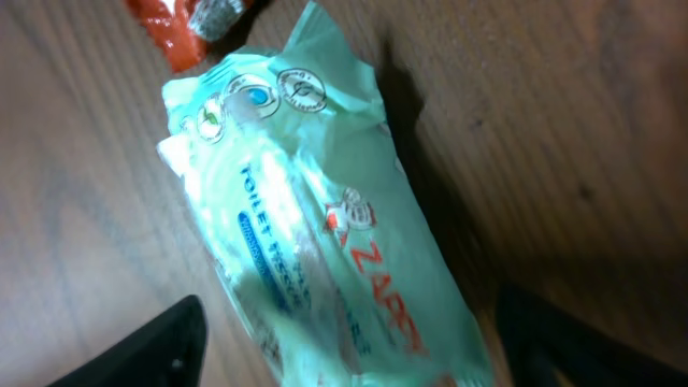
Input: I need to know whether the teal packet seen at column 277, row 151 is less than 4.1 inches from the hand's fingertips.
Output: yes
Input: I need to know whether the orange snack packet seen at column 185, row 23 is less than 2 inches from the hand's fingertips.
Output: no
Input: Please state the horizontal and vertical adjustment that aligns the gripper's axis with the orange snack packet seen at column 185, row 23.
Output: left by 2.0 inches, up by 2.9 inches
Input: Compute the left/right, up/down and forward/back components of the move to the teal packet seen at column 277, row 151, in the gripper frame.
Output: left by 0.6 inches, up by 1.8 inches, forward by 0.3 inches
